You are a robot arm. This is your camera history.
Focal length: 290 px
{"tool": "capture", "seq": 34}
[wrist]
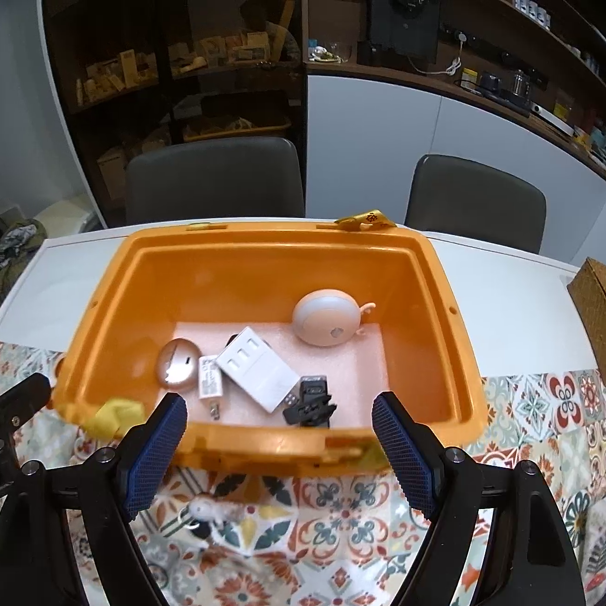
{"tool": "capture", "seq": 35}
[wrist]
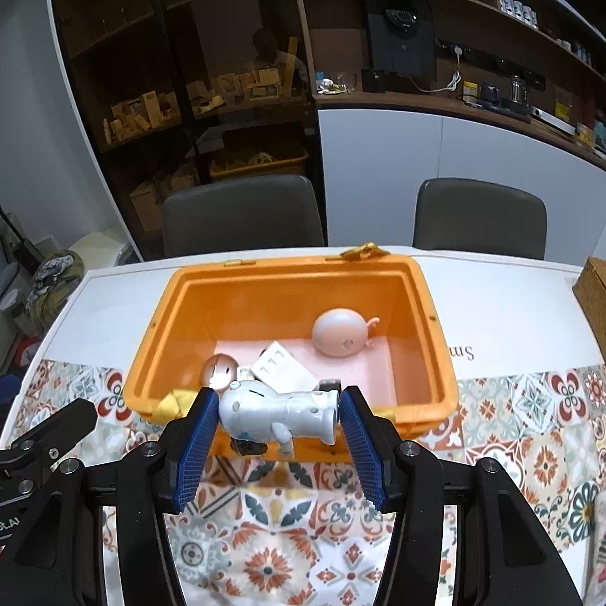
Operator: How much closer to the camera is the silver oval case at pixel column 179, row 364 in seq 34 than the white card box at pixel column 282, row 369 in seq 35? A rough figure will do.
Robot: 6 cm
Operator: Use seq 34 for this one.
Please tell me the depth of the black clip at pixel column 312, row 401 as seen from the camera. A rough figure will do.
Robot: About 26 cm
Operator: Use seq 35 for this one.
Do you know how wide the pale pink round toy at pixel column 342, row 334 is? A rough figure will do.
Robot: About 7 cm
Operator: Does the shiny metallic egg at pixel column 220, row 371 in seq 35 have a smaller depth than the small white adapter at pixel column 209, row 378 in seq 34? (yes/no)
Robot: No
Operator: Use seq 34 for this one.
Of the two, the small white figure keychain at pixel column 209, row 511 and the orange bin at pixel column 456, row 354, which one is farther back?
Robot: The small white figure keychain
